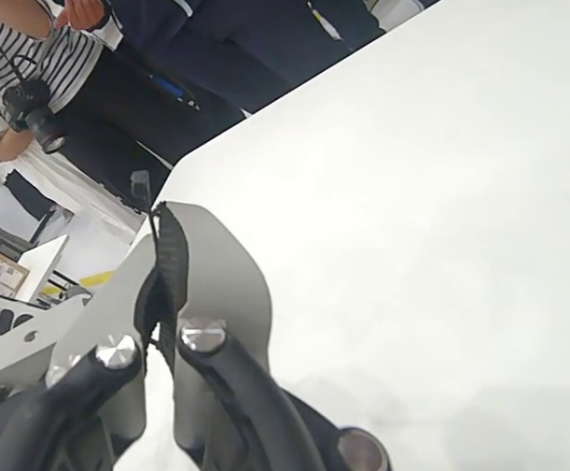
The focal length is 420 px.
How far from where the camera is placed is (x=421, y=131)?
0.33m

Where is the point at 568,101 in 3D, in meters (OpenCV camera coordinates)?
(0.146, -0.072, 0.263)

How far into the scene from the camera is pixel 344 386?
250 mm

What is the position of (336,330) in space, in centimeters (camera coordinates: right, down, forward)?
(2.8, 6.0, 27.6)

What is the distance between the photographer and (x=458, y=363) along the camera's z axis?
8.64 inches

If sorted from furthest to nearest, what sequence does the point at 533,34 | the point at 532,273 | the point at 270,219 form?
the point at 270,219, the point at 533,34, the point at 532,273

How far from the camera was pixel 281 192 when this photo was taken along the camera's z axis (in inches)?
16.04

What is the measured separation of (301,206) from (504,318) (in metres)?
0.19

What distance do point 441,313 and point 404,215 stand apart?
7.6 centimetres

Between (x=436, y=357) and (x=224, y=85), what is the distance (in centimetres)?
87.0

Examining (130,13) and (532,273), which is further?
(130,13)

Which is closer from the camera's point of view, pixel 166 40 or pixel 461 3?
pixel 461 3

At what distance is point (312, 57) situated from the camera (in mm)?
898

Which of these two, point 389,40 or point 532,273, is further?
point 389,40

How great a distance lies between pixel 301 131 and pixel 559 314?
29.7cm

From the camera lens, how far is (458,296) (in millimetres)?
238

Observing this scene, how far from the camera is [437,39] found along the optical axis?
14.80 inches

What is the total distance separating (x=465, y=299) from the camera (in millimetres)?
236

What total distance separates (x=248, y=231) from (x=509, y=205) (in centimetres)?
22.1

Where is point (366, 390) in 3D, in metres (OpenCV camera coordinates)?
(0.040, 0.084, 0.241)

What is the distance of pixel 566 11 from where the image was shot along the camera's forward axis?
299 mm

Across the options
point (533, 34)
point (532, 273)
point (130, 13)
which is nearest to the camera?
point (532, 273)

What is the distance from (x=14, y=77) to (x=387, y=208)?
1.06 meters
